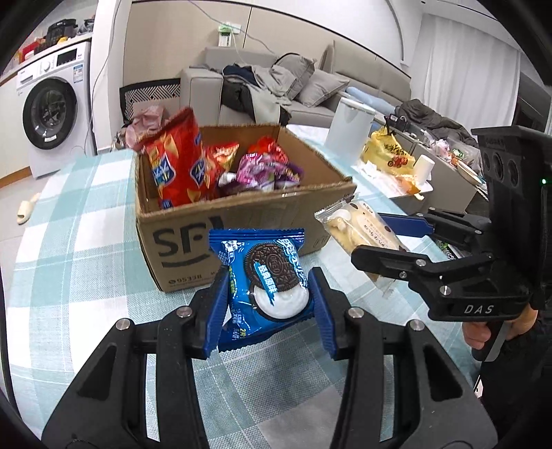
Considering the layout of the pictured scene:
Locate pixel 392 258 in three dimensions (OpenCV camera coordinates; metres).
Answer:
(0.087, 0.030, 0.133)

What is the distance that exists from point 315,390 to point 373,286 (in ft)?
0.612

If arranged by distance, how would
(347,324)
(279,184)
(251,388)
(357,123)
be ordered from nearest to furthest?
(347,324) → (251,388) → (279,184) → (357,123)

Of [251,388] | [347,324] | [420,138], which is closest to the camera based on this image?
[347,324]

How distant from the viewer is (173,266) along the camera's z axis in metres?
0.200

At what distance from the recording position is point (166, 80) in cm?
174.8

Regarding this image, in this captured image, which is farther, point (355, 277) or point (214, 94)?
point (214, 94)

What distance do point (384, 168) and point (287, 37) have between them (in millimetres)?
2329

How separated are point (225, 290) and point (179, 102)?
8.112ft

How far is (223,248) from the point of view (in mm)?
132

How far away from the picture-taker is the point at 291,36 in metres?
1.993

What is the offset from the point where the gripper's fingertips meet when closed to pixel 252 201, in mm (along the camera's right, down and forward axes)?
(-16, -48, 59)

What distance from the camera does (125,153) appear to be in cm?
44.6

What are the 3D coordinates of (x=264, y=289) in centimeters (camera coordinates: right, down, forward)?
(-0.4, 4.1, 11.4)

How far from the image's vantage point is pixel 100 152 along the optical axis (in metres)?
1.323

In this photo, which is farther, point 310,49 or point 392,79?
point 392,79

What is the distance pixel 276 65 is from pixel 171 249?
7.120 ft

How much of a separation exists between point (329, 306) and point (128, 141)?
1.942m

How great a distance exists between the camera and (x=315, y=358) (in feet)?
0.656

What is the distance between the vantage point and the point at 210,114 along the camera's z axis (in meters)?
1.475

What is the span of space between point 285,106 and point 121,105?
1765 millimetres

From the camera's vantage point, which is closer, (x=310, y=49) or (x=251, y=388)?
(x=251, y=388)

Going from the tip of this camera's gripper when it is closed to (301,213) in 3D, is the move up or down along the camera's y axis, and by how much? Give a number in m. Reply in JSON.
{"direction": "up", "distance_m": 0.038}

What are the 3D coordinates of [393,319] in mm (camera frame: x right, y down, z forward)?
(183, 153, 249)

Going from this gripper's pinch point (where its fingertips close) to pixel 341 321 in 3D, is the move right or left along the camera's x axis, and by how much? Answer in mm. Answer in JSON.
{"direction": "right", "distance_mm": 28}

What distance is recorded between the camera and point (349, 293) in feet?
0.911

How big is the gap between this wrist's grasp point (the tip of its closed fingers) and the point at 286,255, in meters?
0.015
